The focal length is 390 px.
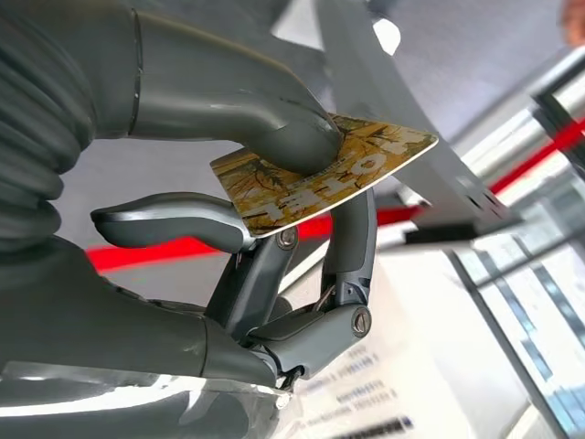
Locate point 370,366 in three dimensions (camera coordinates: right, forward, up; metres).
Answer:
(0.671, 3.300, -1.255)

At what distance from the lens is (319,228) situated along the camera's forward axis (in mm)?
945

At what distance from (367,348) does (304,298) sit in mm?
841

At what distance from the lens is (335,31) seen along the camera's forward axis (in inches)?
51.03

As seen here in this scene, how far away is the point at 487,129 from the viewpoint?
323.8cm

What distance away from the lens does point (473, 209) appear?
3.273 feet

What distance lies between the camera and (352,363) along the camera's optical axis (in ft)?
11.334

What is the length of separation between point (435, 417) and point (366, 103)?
2.609 m

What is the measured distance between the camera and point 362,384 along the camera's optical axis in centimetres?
338.6

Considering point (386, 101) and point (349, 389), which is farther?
point (349, 389)

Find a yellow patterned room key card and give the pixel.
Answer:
[325,173]

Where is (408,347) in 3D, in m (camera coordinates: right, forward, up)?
(0.909, 3.002, -1.000)

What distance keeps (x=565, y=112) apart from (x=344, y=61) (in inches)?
108.10

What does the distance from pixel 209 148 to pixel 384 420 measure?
8.672 feet

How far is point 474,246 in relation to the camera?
32.79 inches

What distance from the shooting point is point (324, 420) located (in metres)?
3.802
